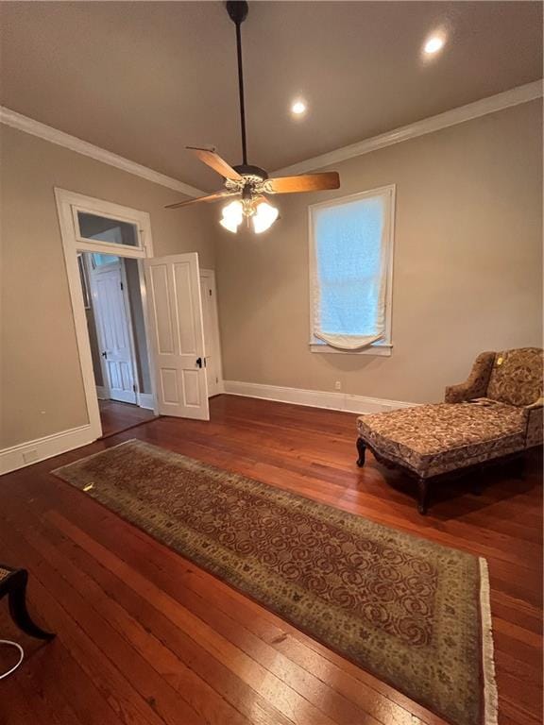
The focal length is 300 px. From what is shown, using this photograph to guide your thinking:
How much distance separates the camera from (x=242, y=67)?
7.67 feet

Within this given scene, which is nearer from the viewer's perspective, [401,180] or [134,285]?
[401,180]

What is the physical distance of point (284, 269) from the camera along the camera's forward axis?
14.6 feet

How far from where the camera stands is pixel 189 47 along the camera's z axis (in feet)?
7.21

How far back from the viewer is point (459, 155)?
3.12 meters

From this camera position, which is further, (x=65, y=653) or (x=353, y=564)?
(x=353, y=564)

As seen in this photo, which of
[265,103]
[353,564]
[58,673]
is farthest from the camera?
[265,103]

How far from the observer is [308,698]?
3.76 ft

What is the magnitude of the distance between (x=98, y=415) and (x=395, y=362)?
3748mm

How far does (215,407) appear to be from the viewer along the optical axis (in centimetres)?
479

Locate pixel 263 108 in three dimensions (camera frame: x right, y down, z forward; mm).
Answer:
(-86, -2445, 2857)

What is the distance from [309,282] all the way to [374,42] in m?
2.40

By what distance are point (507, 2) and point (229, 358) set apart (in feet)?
15.5

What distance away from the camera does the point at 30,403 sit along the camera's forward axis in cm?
308

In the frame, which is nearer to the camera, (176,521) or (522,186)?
(176,521)

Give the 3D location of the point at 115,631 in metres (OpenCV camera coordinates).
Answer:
(-0.74, 1.28, 1.42)

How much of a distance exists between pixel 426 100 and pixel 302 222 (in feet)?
5.83

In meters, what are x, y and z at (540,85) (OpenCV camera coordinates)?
(2.40, -2.48, 2.66)

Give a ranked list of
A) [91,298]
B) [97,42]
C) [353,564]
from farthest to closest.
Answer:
[91,298]
[97,42]
[353,564]

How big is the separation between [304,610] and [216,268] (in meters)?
4.84

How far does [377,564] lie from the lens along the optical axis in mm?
1729

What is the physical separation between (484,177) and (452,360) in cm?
190

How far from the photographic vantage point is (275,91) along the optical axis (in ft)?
8.67
